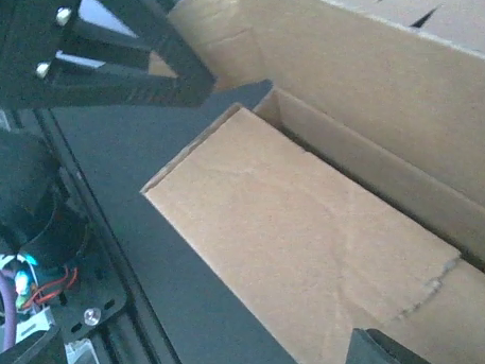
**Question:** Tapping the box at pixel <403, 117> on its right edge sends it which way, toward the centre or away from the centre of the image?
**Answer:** Toward the centre

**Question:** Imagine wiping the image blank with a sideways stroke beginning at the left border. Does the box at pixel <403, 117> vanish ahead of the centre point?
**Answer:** No

